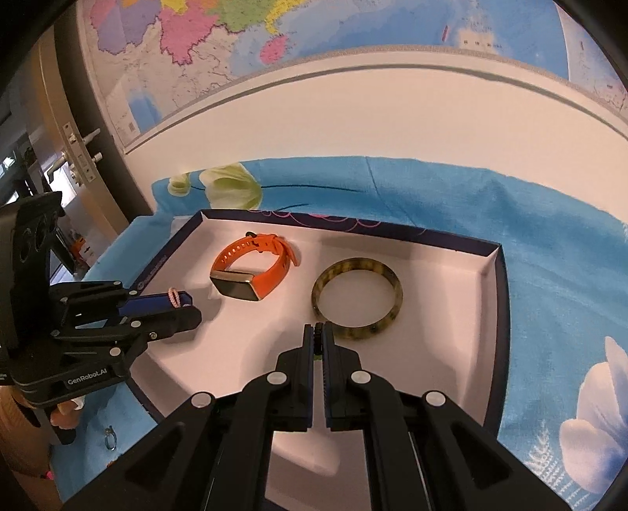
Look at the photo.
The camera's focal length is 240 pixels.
Which way, right or left, should the robot turn its wrist to bring the blue floral cloth at pixel (491, 203) to the middle of the picture?
right

If this photo were printed and then turned round through a half circle, which side would the blue floral cloth at pixel (491, 203) be on, right or left?
left

